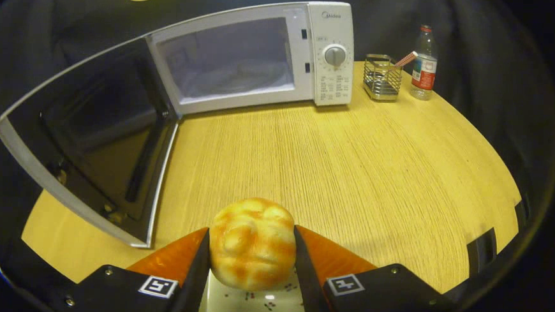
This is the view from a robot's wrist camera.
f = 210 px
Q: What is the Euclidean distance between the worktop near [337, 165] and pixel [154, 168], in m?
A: Around 0.281 meters, point to point.
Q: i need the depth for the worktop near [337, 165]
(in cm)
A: I'd estimate 31.1 centimeters.
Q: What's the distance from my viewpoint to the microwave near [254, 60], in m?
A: It's roughly 0.375 meters from the lens.
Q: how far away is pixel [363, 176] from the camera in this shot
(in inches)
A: Looks like 11.4 inches.
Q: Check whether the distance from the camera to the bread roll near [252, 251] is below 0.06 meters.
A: No
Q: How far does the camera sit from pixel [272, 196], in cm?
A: 28.0 centimeters, roughly.
